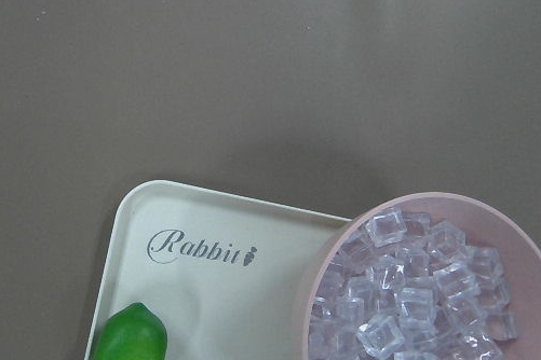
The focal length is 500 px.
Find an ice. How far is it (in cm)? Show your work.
Pixel: (381, 336)
Edges: (369, 320), (395, 352)
Size in the image = sqrt((395 - 369)^2 + (352 - 320)^2) = 41 px
Physical size ≈ 3.0 cm
Depth = focal length * physical size / size in the image = 500 * 3.0 / 41 = 36.6 cm
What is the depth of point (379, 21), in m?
0.466
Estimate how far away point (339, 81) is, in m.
0.448
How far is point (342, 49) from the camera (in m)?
0.454
